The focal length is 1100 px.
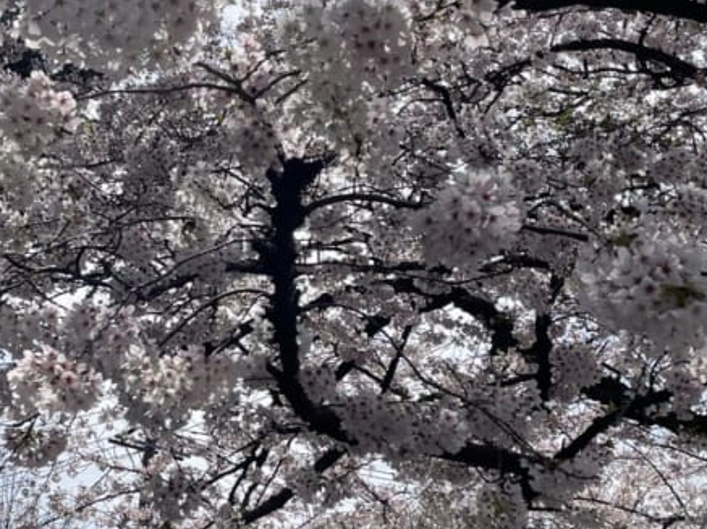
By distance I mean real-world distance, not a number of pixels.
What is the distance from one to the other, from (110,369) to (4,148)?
70 centimetres

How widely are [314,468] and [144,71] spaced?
78.2 inches

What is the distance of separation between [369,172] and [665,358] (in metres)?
1.58

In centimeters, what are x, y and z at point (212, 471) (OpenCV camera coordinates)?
(-67, 98, 513)

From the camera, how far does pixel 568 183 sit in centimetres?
398

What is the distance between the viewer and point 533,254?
12.9 feet

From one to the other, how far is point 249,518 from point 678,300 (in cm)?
276

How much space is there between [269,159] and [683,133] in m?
3.31

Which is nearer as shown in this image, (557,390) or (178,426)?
(178,426)

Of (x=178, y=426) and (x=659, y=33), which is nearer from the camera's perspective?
(x=178, y=426)

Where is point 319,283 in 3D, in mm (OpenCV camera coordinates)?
(-151, 86, 4751)

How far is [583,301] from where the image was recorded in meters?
2.67

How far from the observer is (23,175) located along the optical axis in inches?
126

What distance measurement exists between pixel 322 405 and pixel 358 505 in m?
2.63

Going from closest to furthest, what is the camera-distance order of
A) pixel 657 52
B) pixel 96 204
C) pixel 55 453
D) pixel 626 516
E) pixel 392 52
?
pixel 392 52
pixel 55 453
pixel 96 204
pixel 657 52
pixel 626 516

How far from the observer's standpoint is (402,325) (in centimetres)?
492

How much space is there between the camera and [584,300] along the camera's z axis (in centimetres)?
261

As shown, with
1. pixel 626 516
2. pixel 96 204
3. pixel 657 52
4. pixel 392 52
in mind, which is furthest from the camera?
pixel 626 516

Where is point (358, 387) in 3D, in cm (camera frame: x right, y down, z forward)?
(2, 52, 467)

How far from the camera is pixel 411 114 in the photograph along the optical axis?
4854mm

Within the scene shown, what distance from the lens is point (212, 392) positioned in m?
3.40

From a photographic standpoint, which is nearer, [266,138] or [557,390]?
[266,138]

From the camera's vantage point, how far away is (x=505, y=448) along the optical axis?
4.00m
